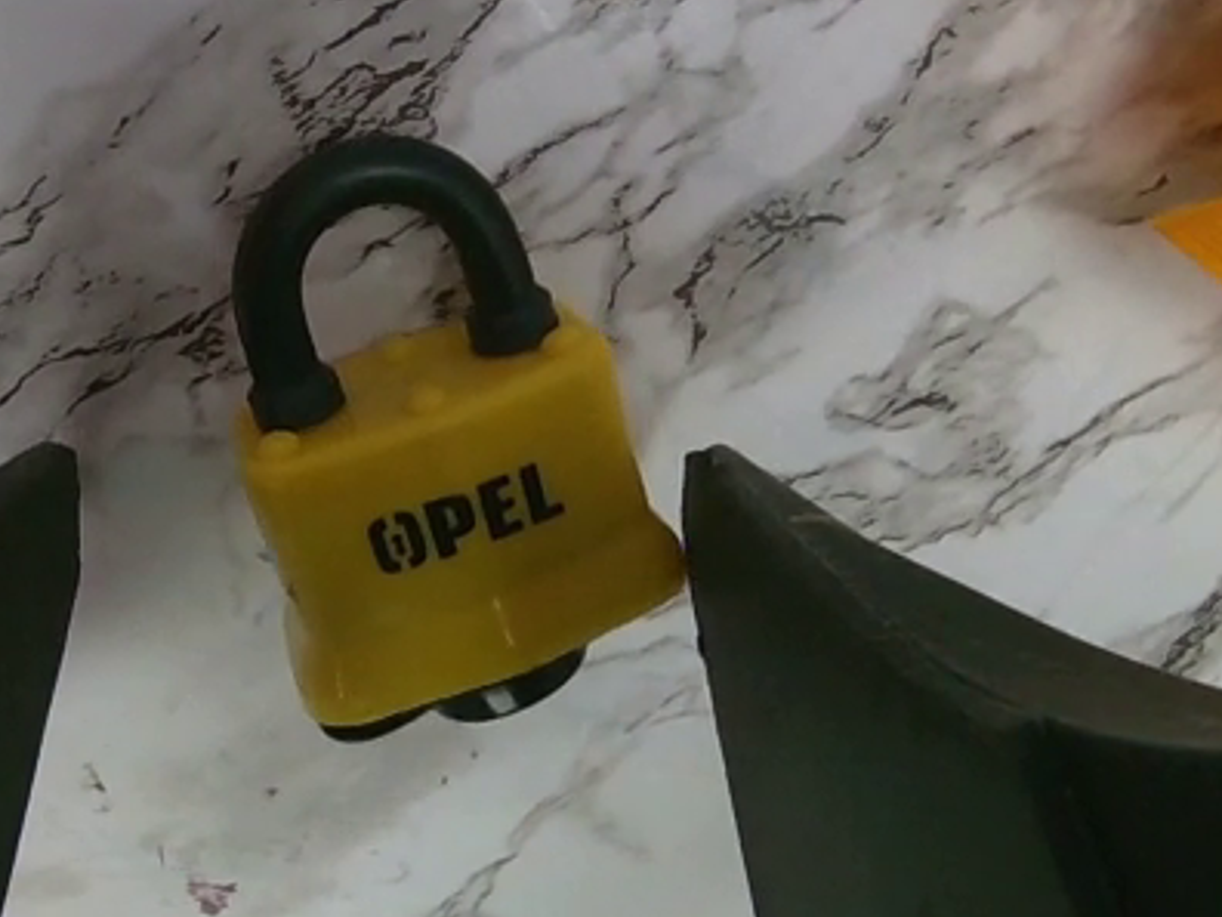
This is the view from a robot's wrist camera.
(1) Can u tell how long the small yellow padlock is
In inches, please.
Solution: It's 2.7 inches long.
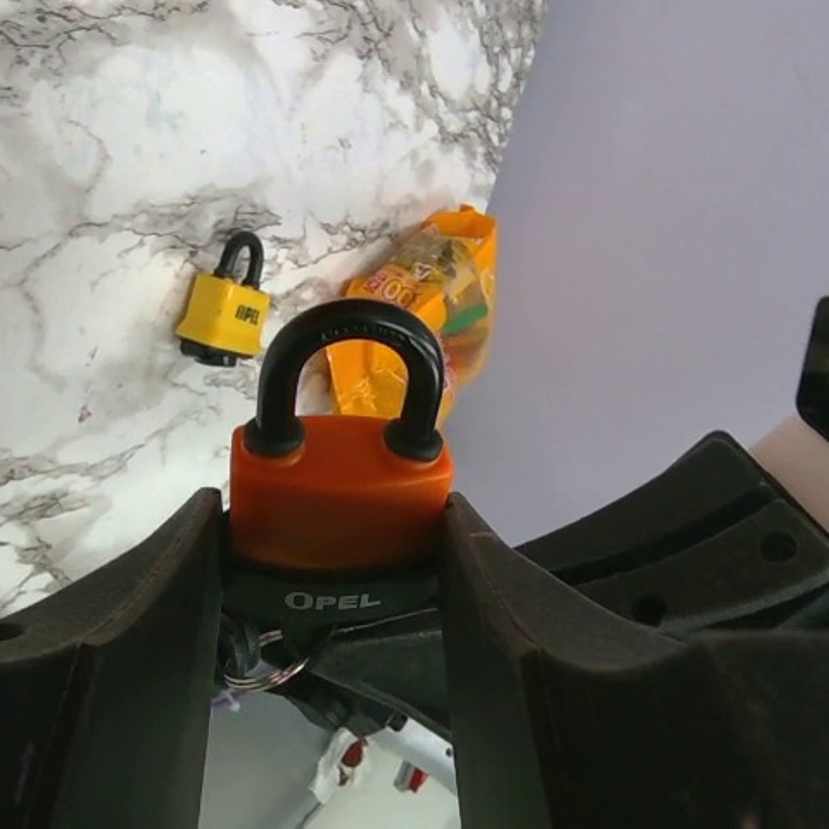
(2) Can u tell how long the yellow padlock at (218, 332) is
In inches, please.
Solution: It's 2.8 inches long.
